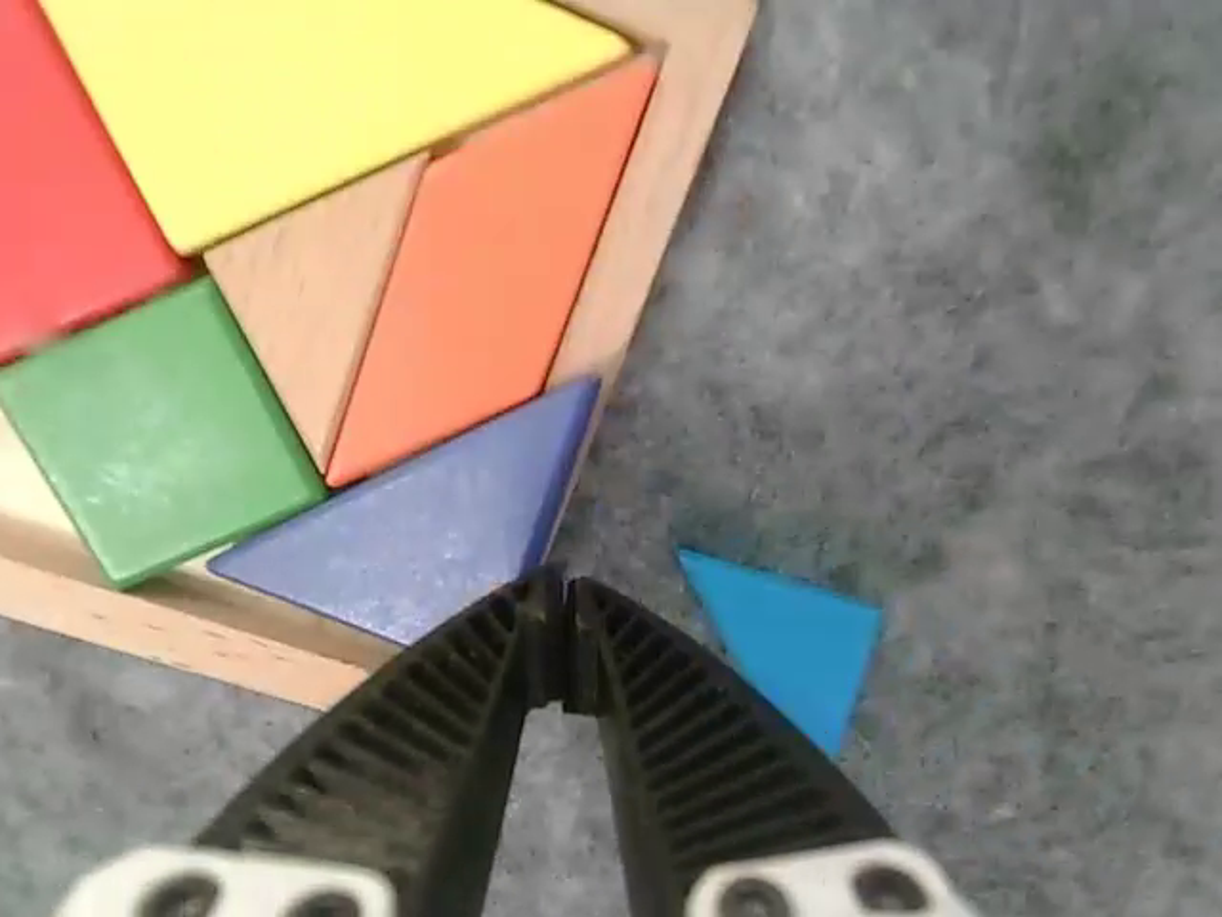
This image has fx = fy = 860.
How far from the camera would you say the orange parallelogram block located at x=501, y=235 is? 12.1 centimetres
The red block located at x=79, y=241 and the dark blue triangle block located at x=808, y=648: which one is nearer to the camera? the red block
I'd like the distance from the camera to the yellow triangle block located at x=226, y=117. 11.5 centimetres
